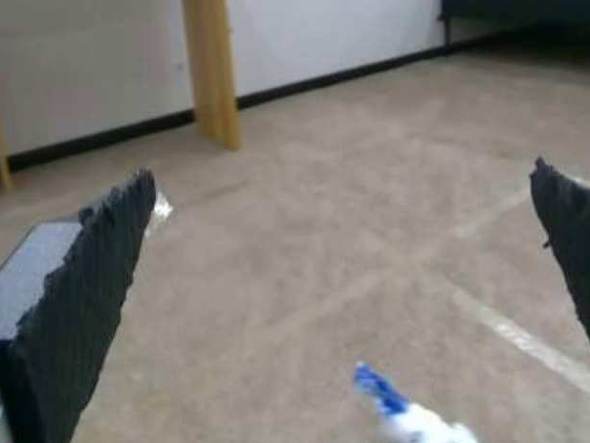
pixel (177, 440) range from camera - 68 centimeters
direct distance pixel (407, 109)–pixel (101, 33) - 125 centimeters
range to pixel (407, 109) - 190 centimeters
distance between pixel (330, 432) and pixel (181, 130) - 150 centimeters
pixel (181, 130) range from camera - 197 centimeters
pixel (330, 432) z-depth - 66 centimeters
